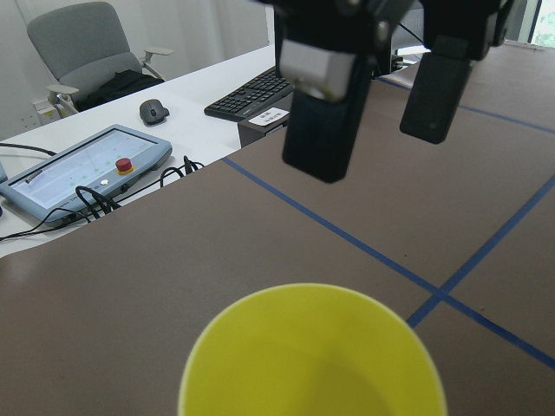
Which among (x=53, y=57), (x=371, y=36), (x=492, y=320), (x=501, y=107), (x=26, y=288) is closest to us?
(x=371, y=36)

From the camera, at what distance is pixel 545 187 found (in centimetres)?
53.0

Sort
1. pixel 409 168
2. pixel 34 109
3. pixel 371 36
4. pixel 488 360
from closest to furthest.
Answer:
pixel 371 36 < pixel 488 360 < pixel 409 168 < pixel 34 109

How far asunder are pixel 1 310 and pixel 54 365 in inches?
4.59

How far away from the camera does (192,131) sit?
981 mm

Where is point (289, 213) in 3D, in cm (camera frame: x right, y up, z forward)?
(1.6, -0.5, 53.6)

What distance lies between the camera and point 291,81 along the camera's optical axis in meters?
0.169

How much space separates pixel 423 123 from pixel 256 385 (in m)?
0.180

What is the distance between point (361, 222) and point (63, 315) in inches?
14.12

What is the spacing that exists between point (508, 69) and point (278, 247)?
68.2 centimetres

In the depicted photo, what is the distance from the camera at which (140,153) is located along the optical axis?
0.846 meters

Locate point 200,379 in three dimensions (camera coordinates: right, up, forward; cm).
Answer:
(-2.4, -5.3, 12.6)

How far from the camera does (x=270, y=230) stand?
20.18 inches

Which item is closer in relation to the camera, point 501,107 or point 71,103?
point 501,107

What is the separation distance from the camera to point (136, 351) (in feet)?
1.283

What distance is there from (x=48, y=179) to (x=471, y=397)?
807mm

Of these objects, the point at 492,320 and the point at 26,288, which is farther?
the point at 26,288

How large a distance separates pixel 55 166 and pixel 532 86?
963mm

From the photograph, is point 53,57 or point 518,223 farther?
point 53,57

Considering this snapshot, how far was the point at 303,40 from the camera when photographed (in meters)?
0.152

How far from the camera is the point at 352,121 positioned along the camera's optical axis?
0.172 meters

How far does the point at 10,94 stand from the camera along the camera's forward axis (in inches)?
80.46

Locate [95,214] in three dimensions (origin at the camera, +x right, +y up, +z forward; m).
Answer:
(-0.293, -0.008, 0.650)
